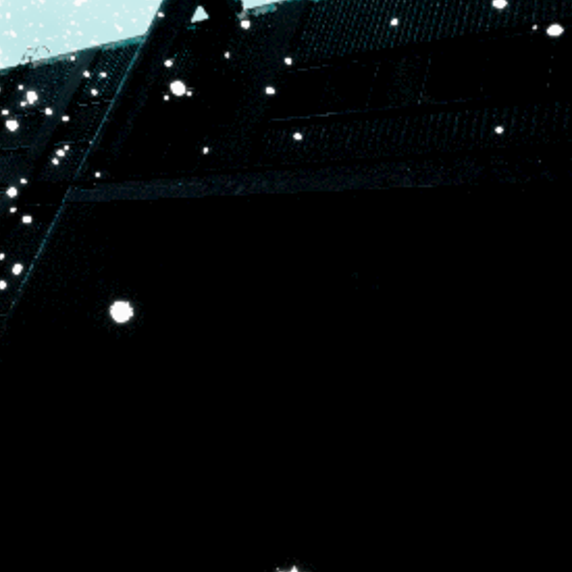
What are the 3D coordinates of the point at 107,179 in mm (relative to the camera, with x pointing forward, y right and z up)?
(5019, -1402, 863)

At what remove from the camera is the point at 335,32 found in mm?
16331

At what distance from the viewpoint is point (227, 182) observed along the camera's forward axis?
430 cm

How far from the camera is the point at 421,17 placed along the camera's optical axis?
50.1 ft

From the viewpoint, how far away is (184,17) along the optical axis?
17183mm

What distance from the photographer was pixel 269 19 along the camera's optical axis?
17848mm

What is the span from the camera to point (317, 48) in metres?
16.4

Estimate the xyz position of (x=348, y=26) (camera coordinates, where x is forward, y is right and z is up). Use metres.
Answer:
(16.23, 1.50, 6.49)

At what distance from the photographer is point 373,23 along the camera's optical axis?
52.1 ft

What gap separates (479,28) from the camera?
14362 mm

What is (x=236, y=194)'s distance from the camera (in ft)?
13.8
